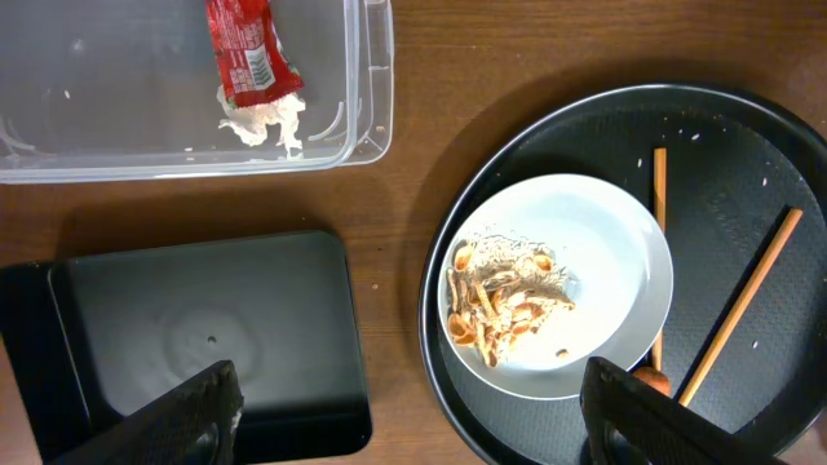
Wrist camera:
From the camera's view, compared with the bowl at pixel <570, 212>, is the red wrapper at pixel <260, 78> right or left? left
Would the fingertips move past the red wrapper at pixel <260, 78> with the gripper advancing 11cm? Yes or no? no
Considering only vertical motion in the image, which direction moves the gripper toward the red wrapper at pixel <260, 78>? up
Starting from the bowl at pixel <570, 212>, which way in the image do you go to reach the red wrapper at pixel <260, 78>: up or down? up
